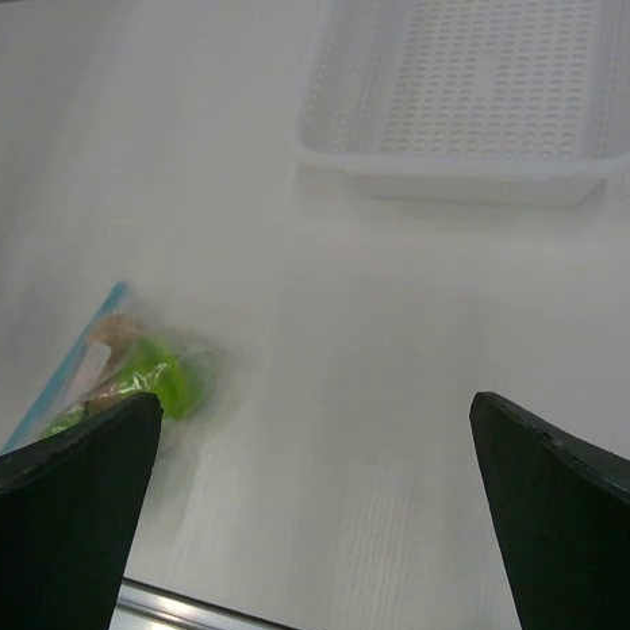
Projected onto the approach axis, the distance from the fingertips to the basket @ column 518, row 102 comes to 15.0 inches.
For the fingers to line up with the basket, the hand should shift 7.0 inches right.
